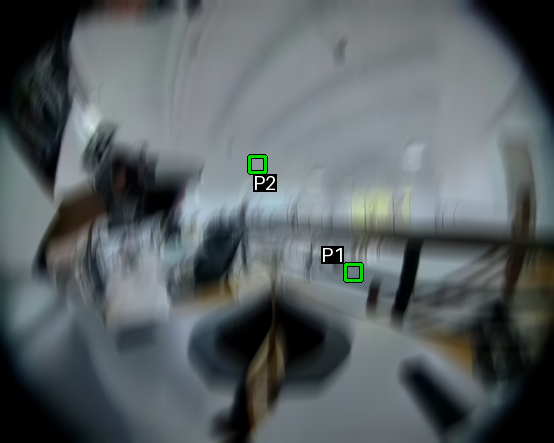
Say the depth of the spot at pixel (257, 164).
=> The camera is 477 cm from the spot at pixel (257, 164).
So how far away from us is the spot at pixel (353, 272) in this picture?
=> 54 cm, roughly.
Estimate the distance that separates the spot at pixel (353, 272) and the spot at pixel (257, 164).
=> Looks like 510 cm.
